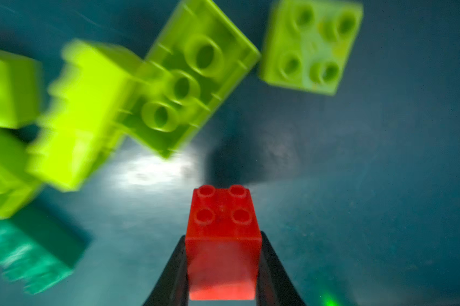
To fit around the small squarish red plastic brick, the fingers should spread 3.1cm.
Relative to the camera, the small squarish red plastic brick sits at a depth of 7.4cm.
